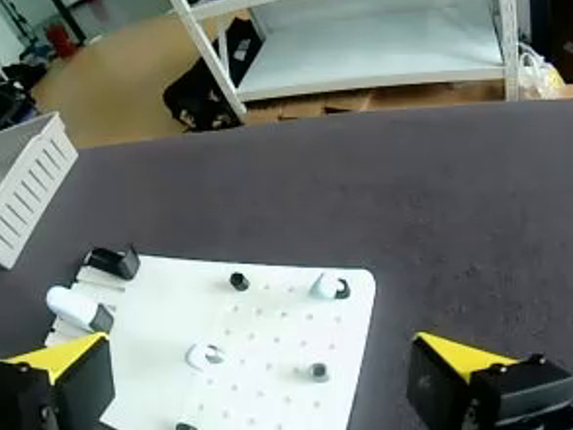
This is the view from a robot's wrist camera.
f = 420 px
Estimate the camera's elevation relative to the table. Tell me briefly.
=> It's 260 millimeters up.
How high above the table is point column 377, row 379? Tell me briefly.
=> Its height is 0 millimeters.
